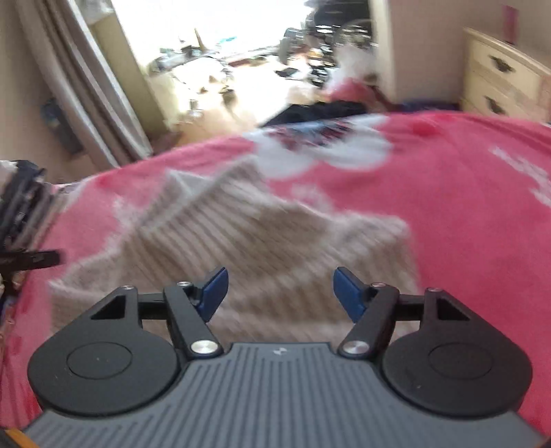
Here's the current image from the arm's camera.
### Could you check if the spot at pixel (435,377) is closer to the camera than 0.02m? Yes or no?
no

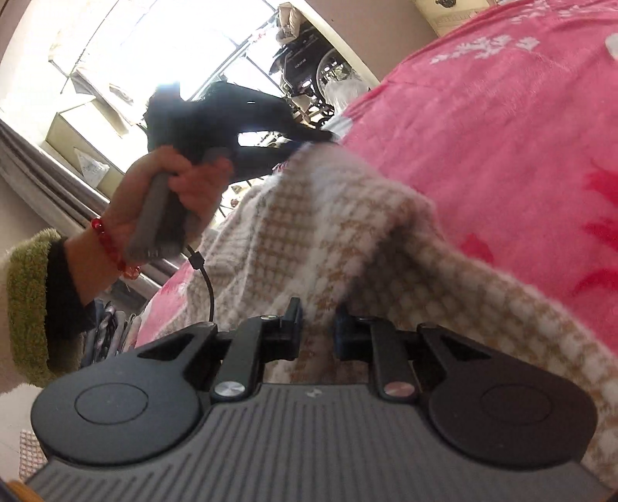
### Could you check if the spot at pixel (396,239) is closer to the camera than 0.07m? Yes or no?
no

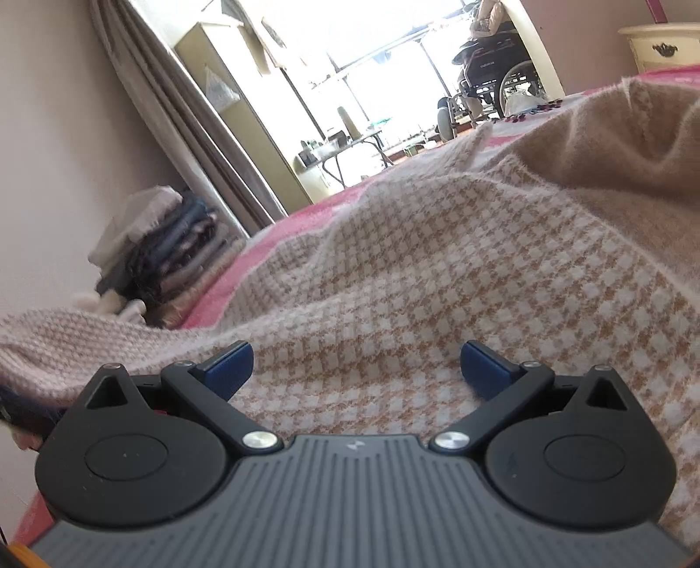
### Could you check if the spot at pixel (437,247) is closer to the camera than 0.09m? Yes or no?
no

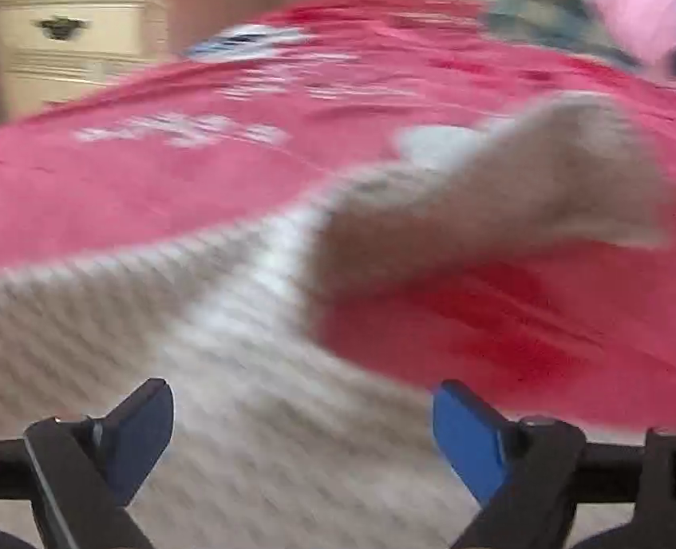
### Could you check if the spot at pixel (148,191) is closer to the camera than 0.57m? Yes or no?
yes

